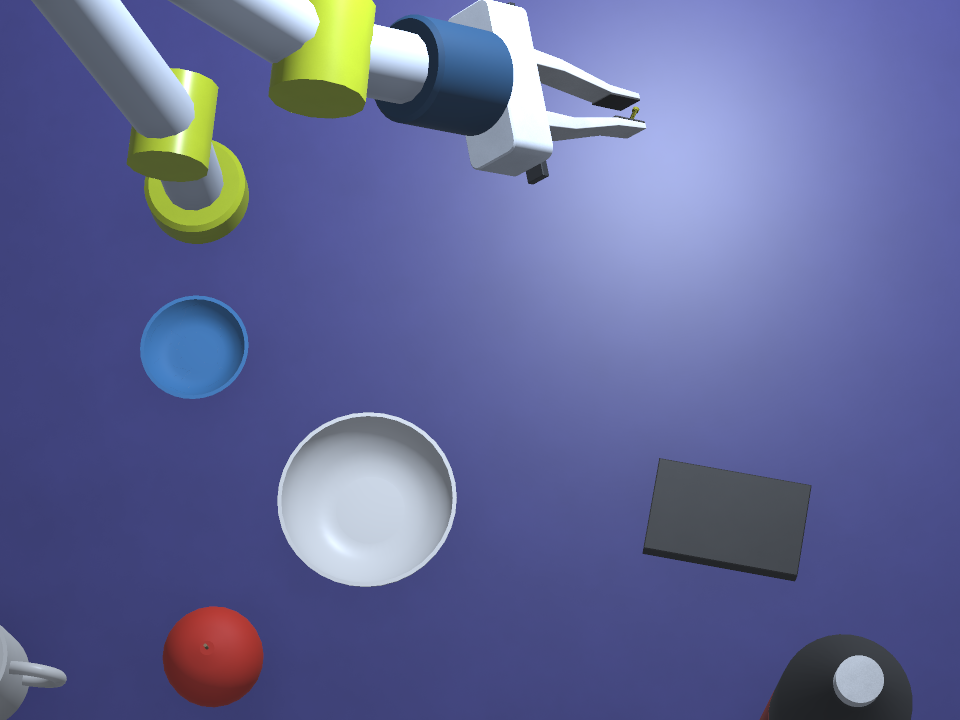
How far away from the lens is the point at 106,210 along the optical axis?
1984mm

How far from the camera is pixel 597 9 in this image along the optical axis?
79.77 inches

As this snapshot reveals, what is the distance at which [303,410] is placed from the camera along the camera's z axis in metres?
1.929

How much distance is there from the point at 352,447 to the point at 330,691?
18.9 cm

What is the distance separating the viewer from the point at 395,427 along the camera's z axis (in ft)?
6.208

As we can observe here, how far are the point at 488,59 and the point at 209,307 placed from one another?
1.414 feet

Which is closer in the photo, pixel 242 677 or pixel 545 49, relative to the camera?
pixel 242 677

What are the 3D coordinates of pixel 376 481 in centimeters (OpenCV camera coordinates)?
(-8.0, 9.4, 190.6)

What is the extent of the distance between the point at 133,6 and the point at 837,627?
0.765 metres

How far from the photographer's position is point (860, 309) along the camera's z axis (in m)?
1.942

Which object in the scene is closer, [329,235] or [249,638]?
[249,638]

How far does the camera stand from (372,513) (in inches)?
74.74

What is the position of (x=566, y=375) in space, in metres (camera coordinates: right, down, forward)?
(0.068, 0.012, 1.932)

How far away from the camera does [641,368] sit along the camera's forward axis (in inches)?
76.07

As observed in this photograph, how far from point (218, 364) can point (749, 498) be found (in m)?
0.428

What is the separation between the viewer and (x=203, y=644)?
180.5 centimetres
